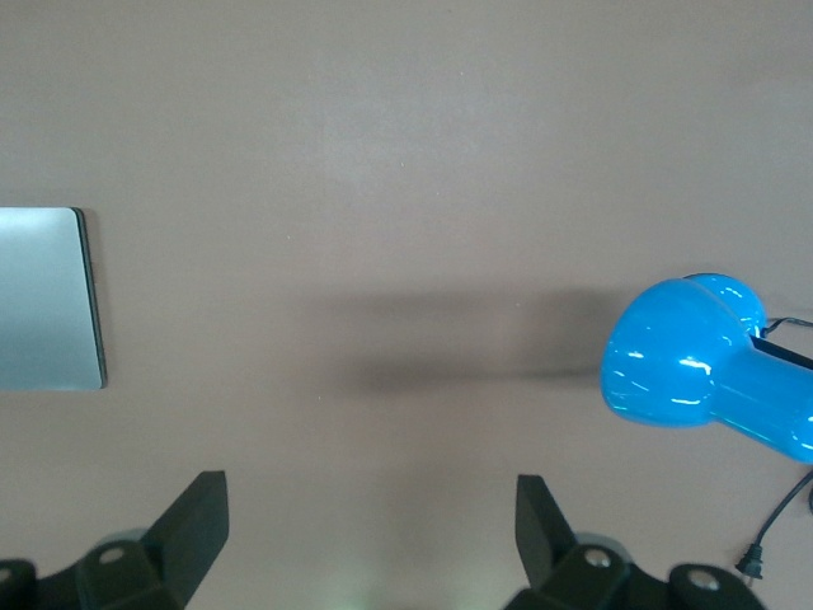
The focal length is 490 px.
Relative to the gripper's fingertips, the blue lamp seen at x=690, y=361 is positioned 195 millimetres to the right, 6 millimetres up and 154 millimetres forward.
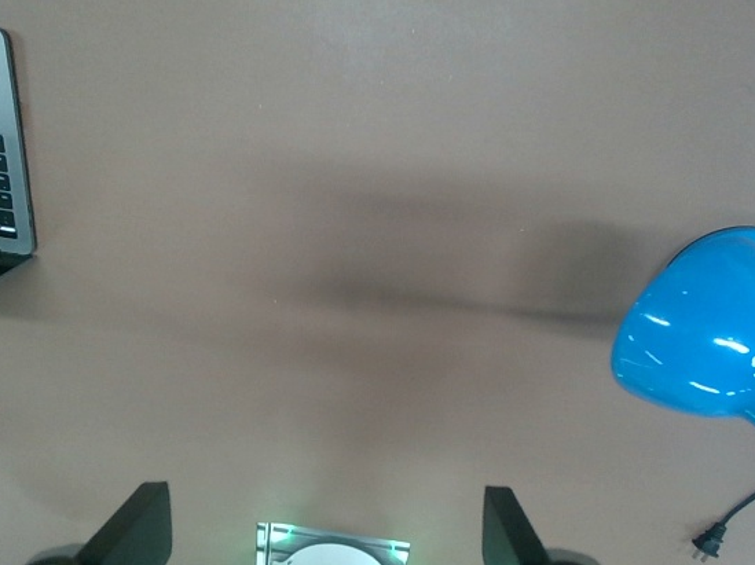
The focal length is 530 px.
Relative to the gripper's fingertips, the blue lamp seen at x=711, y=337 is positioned 196 millimetres to the right, 28 millimetres up and 121 millimetres forward.
